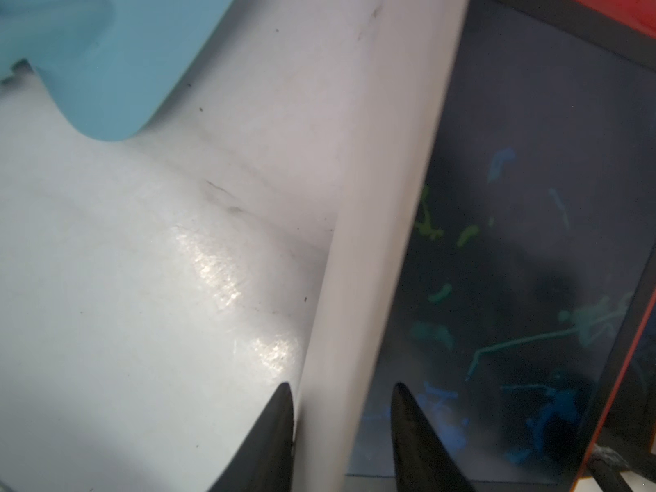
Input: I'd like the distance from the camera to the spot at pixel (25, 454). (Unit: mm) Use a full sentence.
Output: The spot at pixel (25, 454) is at a depth of 124 mm.
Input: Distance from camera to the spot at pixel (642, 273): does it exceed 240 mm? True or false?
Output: false
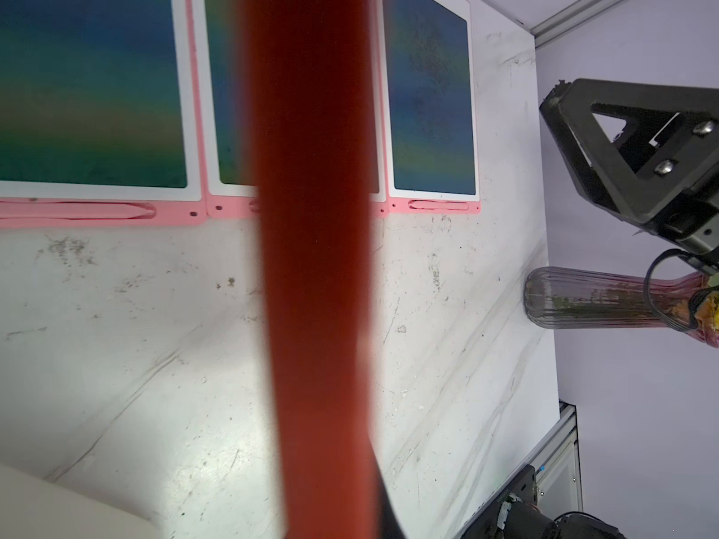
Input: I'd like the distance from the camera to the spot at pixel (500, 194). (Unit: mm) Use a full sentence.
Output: The spot at pixel (500, 194) is at a depth of 498 mm.
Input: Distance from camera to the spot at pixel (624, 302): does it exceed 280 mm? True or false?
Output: true
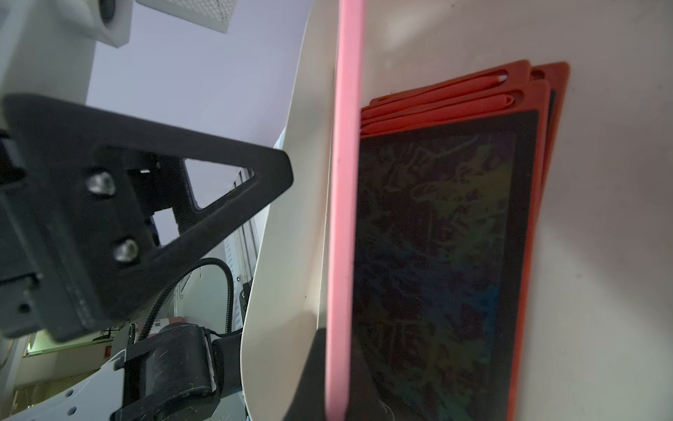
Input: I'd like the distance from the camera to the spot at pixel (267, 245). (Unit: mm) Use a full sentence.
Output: The spot at pixel (267, 245) is at a depth of 215 mm.
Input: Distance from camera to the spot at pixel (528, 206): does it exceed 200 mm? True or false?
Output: false
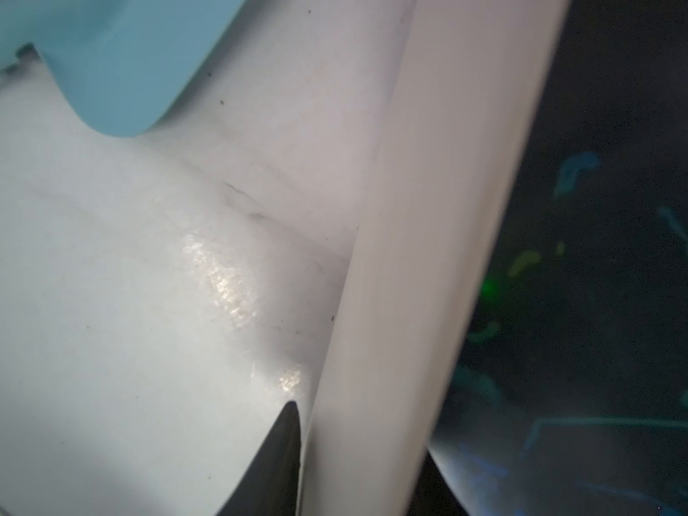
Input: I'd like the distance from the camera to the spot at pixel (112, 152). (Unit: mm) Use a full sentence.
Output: The spot at pixel (112, 152) is at a depth of 90 mm.
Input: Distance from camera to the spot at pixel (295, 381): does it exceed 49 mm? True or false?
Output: true
